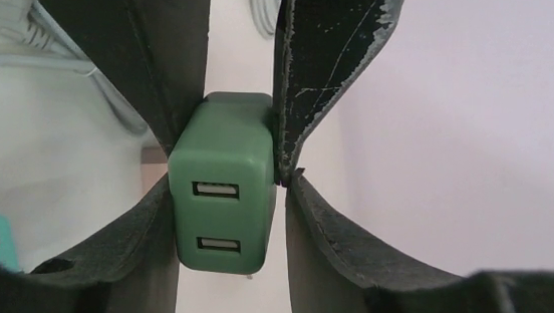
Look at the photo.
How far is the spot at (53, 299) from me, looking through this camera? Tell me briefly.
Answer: The spot at (53, 299) lies at roughly 0.043m from the camera.
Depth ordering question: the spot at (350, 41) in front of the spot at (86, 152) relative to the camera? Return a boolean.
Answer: true
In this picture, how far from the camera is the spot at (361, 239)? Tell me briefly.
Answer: The camera sees the spot at (361, 239) at a depth of 0.093m.
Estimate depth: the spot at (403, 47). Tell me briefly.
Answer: Relative to the camera, the spot at (403, 47) sits at a depth of 0.656m.
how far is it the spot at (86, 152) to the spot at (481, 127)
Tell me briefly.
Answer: distance from the spot at (86, 152) to the spot at (481, 127) is roughly 0.533m
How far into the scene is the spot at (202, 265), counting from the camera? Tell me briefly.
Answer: In this image, the depth of the spot at (202, 265) is roughly 0.132m.
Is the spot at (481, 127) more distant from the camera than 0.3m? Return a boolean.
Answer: true
